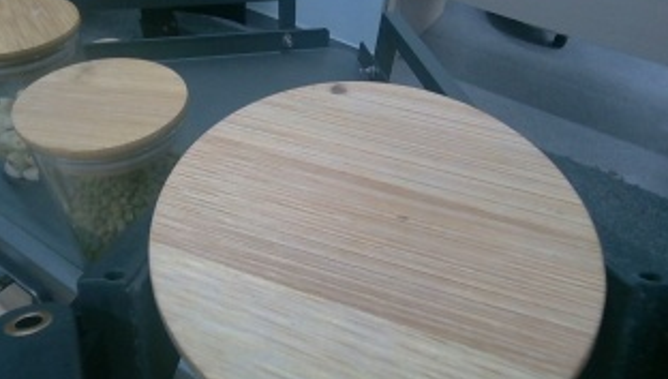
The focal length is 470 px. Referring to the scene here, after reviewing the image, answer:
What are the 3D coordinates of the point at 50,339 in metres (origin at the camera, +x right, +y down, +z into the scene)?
(-0.040, 0.021, 0.063)

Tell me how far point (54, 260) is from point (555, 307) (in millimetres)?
203

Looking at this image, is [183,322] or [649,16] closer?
[183,322]

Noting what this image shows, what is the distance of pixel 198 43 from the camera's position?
362 millimetres

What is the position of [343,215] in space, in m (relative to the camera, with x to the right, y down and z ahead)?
(0.001, 0.004, 0.066)

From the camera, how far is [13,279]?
216 millimetres

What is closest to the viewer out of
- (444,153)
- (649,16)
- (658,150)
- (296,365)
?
(296,365)

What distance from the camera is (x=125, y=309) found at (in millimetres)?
70

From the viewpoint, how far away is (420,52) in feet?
0.953

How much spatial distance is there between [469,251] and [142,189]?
14.9 centimetres

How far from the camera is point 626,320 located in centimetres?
7.3

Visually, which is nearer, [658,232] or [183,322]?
[183,322]

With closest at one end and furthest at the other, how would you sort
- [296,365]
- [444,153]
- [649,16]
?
[296,365] < [444,153] < [649,16]

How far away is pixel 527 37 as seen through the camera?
2017 mm

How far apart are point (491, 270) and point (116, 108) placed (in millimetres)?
159

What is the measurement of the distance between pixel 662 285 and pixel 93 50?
37.9 centimetres

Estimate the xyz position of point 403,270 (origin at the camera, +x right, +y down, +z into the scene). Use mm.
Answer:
(9, 11, 61)

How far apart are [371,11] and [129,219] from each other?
1.459 meters

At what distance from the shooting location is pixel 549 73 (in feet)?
5.993

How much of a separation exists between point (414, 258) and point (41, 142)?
14.9cm

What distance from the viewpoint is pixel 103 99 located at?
17.8cm

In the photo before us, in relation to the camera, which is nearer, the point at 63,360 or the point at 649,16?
the point at 63,360

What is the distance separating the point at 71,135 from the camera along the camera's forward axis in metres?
0.161
